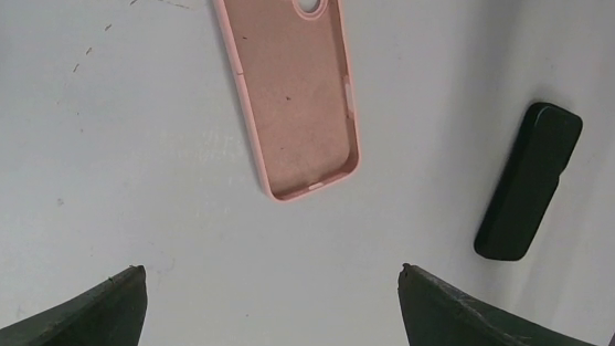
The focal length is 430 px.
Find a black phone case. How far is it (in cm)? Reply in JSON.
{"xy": [550, 132], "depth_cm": 39.0}
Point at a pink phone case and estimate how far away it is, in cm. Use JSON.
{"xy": [287, 50], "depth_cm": 26.6}
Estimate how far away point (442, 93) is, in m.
0.332
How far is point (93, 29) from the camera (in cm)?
21.7
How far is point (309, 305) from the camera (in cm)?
34.7
